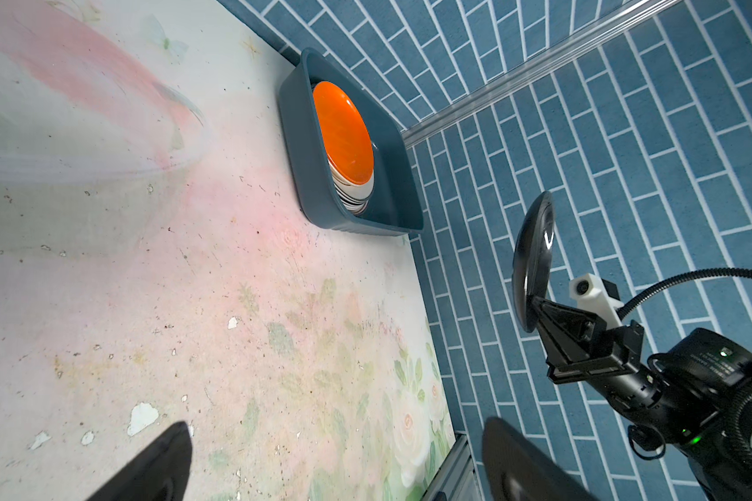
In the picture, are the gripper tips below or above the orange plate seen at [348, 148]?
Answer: below
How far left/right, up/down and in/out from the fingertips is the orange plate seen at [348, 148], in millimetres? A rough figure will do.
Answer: right by 25 millimetres / up by 26 millimetres / forward by 423 millimetres
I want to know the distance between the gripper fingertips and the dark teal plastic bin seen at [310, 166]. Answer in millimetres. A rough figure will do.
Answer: 343 millimetres
